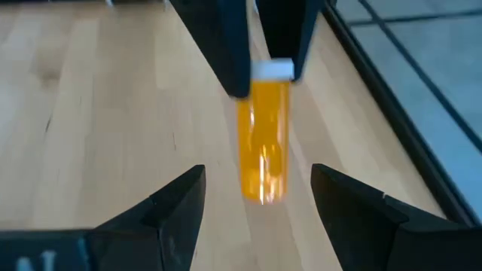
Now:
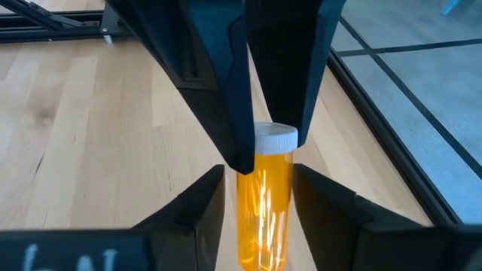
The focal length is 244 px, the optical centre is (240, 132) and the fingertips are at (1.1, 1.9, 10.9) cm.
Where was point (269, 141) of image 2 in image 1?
[265, 69]
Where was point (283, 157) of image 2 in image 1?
[279, 87]
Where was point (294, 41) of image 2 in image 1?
out of view
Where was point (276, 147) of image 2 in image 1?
[272, 74]
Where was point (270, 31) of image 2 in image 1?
out of view
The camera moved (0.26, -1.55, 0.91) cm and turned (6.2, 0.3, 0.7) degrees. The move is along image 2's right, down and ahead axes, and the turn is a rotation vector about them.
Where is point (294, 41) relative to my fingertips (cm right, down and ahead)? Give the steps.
In image 1: out of view, so can't triangulate
Depth by eye ≈ 9.3 cm
Right of the camera = (x - centre x) * depth / focal length = (294 - 240) * 9.3 / 244 = 2.1 cm
Down from the camera = (y - centre y) * depth / focal length = (41 - 132) * 9.3 / 244 = -3.5 cm
From the fingertips = (right, down, depth) - fingertips = (2.1, -3.5, 9.3) - (1.1, 1.9, 10.9) = (1.0, -5.4, -1.6) cm
If I closed now, would that point be between the fingertips? no
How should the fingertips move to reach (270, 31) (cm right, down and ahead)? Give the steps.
In image 1: out of view, so can't triangulate
Depth by eye ≈ 10.0 cm
Right of the camera = (x - centre x) * depth / focal length = (270 - 240) * 10.0 / 244 = 1.2 cm
Down from the camera = (y - centre y) * depth / focal length = (31 - 132) * 10.0 / 244 = -4.1 cm
From the fingertips = (right, down, depth) - fingertips = (1.2, -4.1, 10.0) - (1.1, 1.9, 10.9) = (0.1, -6.0, -0.9) cm
If I closed now, would that point be between the fingertips? no
